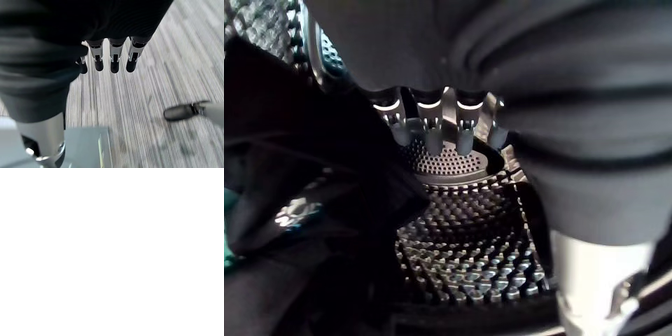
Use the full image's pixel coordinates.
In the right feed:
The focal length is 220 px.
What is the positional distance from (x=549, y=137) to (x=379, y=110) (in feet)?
0.313

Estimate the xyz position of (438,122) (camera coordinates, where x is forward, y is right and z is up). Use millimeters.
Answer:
(149, -10, 40)

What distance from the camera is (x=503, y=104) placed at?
0.074m

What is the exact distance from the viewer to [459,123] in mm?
148

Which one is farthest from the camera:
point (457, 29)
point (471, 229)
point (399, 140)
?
point (471, 229)

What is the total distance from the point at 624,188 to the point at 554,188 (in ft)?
0.055

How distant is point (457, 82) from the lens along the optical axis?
3.07 inches

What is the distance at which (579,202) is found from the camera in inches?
2.63

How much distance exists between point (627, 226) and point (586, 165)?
0.024 m

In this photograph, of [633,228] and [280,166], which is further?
[280,166]

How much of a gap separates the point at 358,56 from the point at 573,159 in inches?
2.95

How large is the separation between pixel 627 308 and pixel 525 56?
0.335 ft

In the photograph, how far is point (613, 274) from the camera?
79 millimetres

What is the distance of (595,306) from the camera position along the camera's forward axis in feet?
0.302

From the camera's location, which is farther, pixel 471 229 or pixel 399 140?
pixel 471 229

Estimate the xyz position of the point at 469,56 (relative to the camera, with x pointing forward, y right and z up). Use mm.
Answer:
(63, 5, 36)

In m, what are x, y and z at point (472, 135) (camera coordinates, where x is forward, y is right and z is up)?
(0.161, 0.014, 0.034)

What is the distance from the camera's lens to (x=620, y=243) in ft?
0.228

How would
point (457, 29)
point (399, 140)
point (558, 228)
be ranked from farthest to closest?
point (399, 140)
point (558, 228)
point (457, 29)

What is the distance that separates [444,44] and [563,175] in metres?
0.051

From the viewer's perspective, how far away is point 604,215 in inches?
2.58

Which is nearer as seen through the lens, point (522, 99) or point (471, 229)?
point (522, 99)

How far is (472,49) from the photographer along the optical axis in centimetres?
6.0
